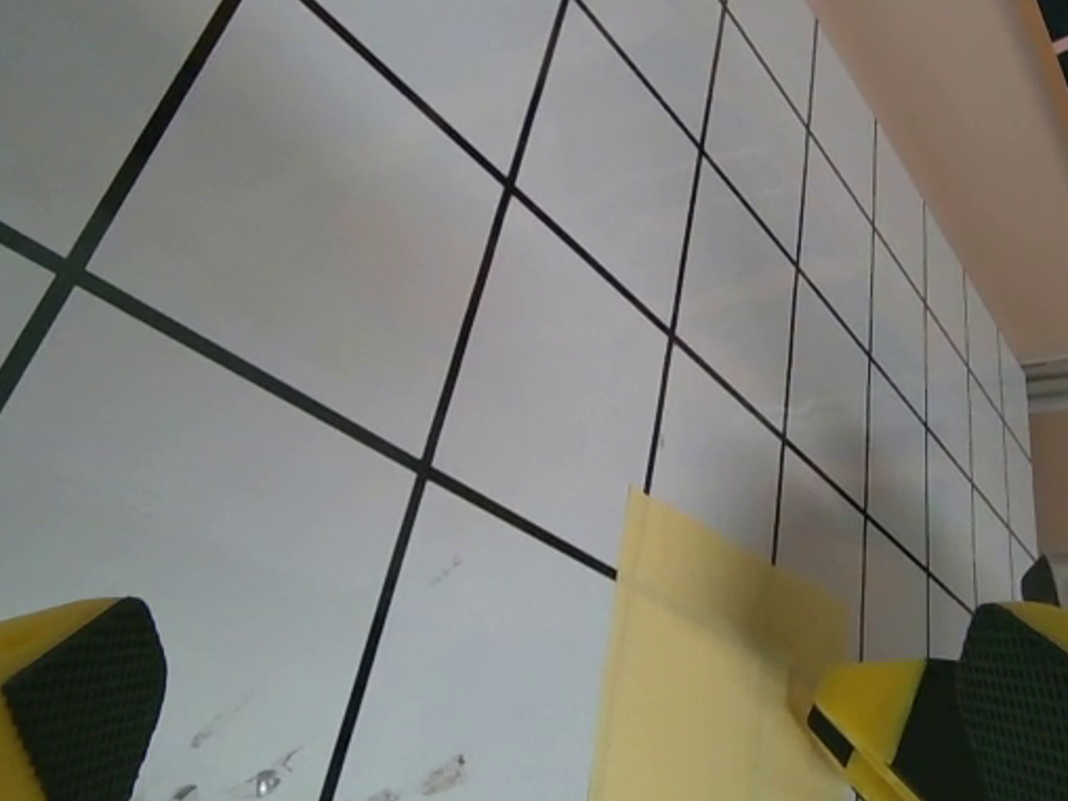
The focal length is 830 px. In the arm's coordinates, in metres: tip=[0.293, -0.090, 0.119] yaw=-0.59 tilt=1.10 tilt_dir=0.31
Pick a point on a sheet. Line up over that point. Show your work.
Sheet: pixel (701, 688)
Going straight down, the gripper lands at: (122, 618)
Error right in the image ≈ 0.212 m
Error up in the image ≈ -0.028 m
Image right, in the arm's axes = (cos(yaw), sin(yaw)) = (cos(-0.59), sin(-0.59)) = (0.831, -0.556)
Image up, in the arm's axes = (-sin(yaw), cos(yaw)) = (0.556, 0.831)
Move = error right * image right + error up * image up = 0.212 * (0.831, -0.556) + (-0.028) * (0.556, 0.831) = (0.161, -0.141) m
Target = tip + move = (0.293, -0.090) + (0.161, -0.141) = (0.454, -0.231) m
Length of the move = sqrt(0.161^2 + (-0.141)^2) = 0.214 m
Lined up before moving (within 0.02 m)? 0.214 >= 0.02, so no
